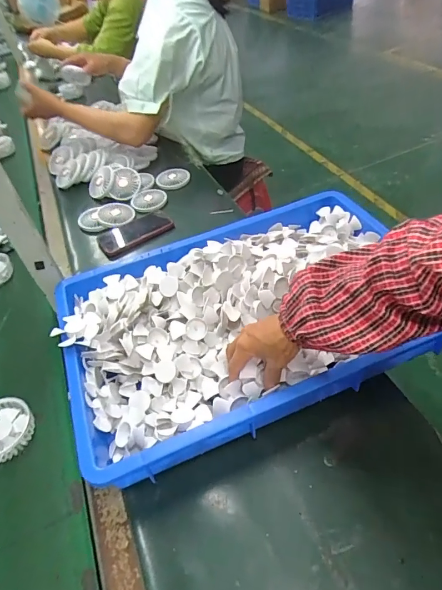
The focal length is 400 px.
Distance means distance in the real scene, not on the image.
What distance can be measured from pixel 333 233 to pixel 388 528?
1.569ft

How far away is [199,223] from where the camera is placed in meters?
0.93

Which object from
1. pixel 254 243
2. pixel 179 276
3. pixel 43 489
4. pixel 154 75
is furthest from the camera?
pixel 154 75

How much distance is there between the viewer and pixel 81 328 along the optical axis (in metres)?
0.59

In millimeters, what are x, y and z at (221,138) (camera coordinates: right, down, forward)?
(3, -472, 1211)

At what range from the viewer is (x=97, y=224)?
905 mm

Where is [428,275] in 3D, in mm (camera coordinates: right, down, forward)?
(182, -17, 353)

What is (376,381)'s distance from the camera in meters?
0.56

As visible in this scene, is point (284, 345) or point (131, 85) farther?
point (131, 85)

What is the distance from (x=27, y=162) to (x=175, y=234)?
0.60 meters

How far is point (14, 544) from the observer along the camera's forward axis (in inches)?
18.78

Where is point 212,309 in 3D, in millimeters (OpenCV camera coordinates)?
(-12, 21, 583)

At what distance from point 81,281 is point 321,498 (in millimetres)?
488

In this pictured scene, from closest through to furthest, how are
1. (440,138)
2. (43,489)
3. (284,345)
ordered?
(284,345) < (43,489) < (440,138)

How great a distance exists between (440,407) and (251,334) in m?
1.05

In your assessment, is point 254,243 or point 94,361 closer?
point 94,361

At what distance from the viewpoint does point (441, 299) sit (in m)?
0.36

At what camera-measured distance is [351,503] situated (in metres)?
0.47

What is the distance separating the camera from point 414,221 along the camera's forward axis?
37.8 centimetres

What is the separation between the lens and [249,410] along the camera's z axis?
19.03 inches

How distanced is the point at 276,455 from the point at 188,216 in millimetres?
585

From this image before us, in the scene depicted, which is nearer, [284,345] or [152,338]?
[284,345]

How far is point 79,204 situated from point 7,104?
774 millimetres
